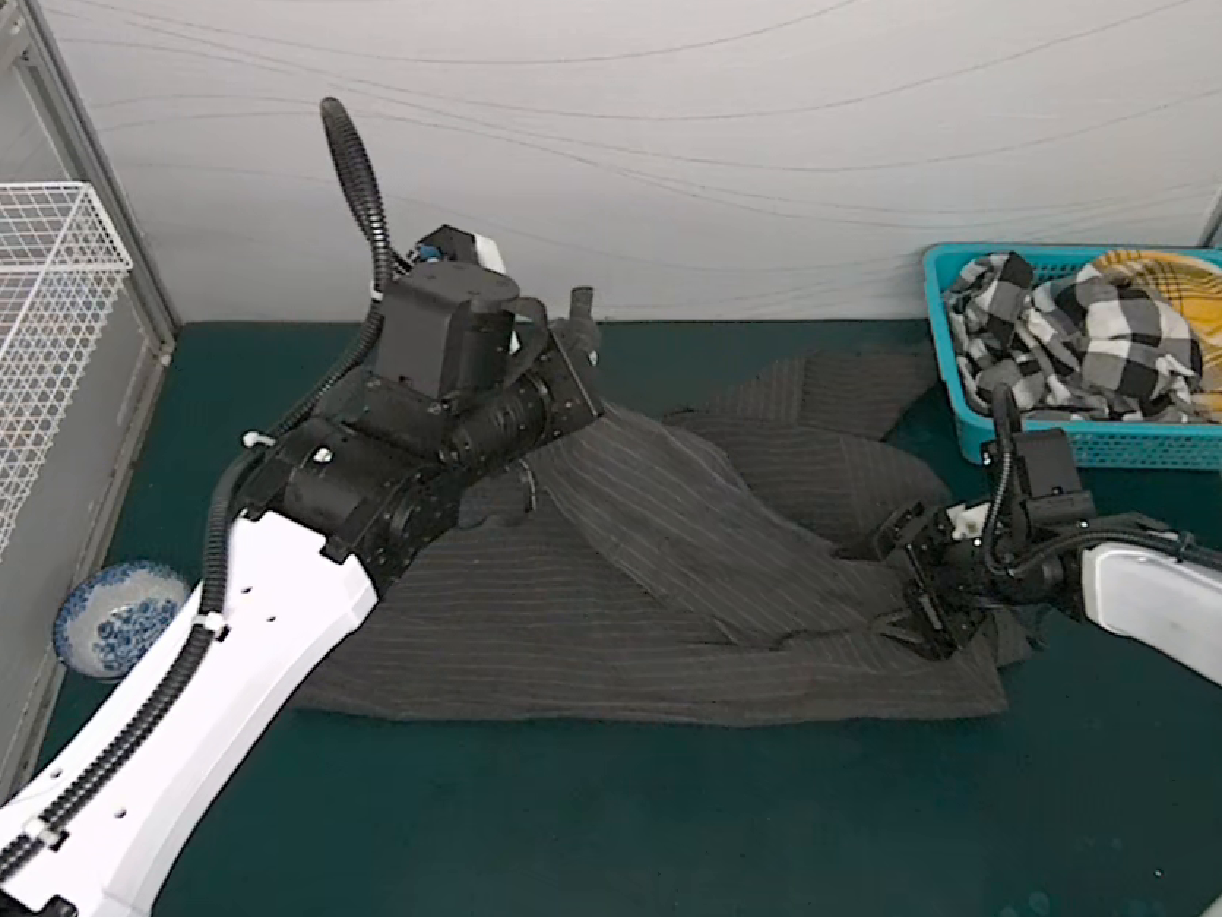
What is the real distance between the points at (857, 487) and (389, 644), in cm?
47.9
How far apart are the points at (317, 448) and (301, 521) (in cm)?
3.8
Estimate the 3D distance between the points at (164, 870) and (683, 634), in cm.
58.8
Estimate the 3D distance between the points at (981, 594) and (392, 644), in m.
0.511
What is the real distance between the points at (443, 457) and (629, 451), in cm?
26.2
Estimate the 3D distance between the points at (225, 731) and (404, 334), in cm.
20.1
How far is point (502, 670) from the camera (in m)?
0.945
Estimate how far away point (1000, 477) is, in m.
0.781
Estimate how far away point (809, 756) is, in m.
0.915
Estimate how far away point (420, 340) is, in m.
0.534
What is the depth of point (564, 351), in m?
0.642
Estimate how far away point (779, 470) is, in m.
1.097
